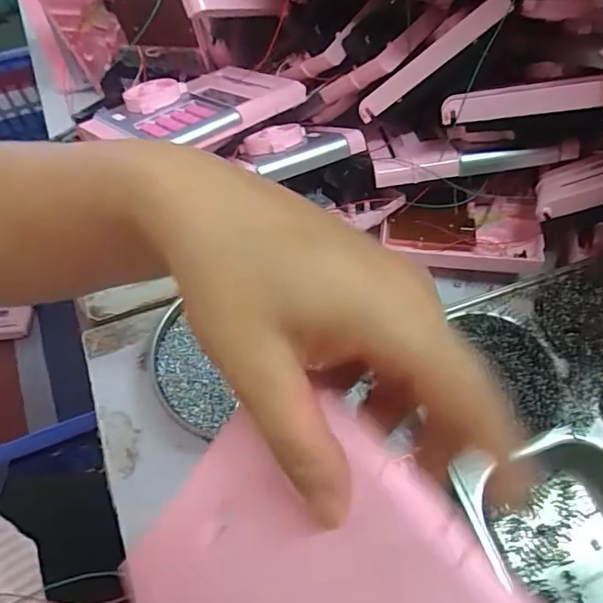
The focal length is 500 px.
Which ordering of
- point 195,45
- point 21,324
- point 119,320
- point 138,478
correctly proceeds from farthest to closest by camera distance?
point 21,324 → point 195,45 → point 119,320 → point 138,478

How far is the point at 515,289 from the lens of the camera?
38.2cm

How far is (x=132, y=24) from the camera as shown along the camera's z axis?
464 millimetres

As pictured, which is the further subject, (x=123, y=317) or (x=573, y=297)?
(x=123, y=317)

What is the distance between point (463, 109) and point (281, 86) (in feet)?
0.52

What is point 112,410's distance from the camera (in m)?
0.38

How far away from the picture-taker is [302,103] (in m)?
0.44

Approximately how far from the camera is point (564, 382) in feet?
1.11

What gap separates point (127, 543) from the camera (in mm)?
338

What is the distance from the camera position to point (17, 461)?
0.61 m

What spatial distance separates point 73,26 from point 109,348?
0.30 metres

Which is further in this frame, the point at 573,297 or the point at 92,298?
the point at 92,298

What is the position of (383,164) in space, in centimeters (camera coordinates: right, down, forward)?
(6.6, -11.0, 40.3)

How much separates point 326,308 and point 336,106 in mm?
358

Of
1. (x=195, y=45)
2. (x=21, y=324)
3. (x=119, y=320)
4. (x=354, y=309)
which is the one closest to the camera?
(x=354, y=309)

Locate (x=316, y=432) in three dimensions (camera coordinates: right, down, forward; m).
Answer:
(0.005, 0.041, 0.157)

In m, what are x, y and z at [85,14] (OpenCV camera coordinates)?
(-0.195, -0.259, 0.459)

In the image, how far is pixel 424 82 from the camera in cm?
38.9

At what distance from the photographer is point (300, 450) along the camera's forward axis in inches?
6.20

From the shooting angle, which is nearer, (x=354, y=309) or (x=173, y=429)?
(x=354, y=309)

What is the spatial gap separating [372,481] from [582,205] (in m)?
0.31

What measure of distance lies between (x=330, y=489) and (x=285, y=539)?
0.108ft

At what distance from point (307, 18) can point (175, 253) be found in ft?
1.36
